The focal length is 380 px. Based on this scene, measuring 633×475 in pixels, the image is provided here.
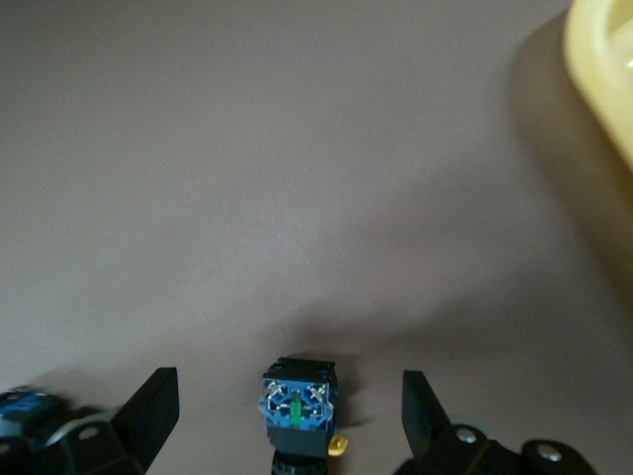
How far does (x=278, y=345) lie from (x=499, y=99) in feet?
0.57

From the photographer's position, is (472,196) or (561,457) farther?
(472,196)

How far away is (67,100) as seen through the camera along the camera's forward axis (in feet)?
0.78

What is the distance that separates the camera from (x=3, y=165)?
251 mm

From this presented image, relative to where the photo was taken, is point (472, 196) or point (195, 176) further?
point (195, 176)

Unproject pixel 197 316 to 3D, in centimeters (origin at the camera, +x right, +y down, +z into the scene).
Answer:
(-7.2, 4.6, 22.7)

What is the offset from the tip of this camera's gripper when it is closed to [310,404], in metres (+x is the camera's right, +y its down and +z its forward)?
(0.006, 0.020, 0.020)

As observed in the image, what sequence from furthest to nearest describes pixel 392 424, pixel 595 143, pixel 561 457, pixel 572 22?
1. pixel 392 424
2. pixel 595 143
3. pixel 572 22
4. pixel 561 457

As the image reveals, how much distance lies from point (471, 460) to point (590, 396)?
0.436ft

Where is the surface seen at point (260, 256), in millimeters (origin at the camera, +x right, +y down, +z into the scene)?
(-33, 10, 218)

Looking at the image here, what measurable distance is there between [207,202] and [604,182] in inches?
8.06

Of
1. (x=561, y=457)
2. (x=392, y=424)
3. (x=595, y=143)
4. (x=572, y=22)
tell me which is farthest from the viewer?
(x=392, y=424)

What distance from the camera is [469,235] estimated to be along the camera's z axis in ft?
0.64

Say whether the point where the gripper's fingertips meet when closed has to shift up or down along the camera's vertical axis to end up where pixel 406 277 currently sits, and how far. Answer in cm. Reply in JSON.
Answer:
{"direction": "up", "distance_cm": 3.9}

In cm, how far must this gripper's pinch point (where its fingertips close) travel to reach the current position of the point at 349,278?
6.4

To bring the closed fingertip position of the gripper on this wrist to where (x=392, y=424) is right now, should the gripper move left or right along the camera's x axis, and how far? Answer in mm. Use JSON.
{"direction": "right", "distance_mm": 50}

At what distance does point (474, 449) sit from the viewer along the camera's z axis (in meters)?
0.10

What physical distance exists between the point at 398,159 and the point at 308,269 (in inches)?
3.00

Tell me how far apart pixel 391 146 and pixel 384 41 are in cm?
5.5

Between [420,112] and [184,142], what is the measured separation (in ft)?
0.44

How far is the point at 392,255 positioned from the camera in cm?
20.3

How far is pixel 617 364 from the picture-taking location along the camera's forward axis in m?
0.18

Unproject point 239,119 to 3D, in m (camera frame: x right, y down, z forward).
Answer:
(-0.045, -0.068, 0.217)

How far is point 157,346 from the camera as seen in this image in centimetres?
23.4

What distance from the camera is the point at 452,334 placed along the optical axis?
198 millimetres

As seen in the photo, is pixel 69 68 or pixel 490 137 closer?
pixel 490 137

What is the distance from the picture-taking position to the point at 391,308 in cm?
20.4
